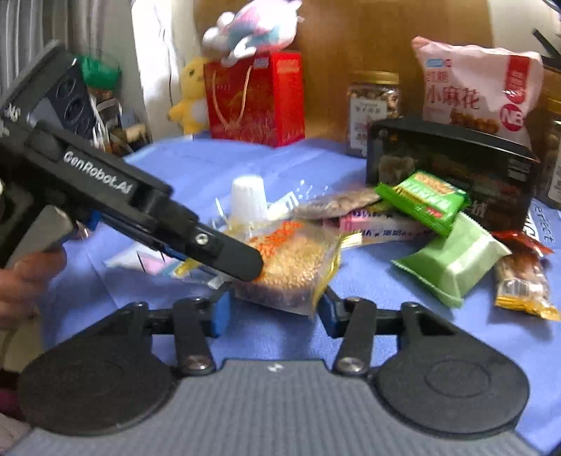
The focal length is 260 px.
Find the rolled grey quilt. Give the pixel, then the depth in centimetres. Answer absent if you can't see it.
absent
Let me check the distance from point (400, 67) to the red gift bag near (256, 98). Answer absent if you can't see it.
28.8 centimeters
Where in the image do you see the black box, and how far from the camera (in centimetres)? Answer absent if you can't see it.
(456, 165), 21.0 centimeters
